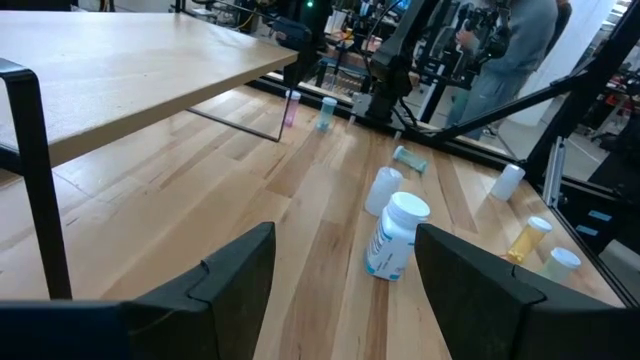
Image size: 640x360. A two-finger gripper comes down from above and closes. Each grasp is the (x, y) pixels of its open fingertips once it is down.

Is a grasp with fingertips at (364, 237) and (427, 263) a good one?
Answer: No

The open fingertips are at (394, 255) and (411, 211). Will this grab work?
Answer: Yes

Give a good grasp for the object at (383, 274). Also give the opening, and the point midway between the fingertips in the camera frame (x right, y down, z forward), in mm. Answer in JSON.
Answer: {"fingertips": [[370, 214], [426, 242]], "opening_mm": 61, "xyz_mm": [76, 45, 325]}

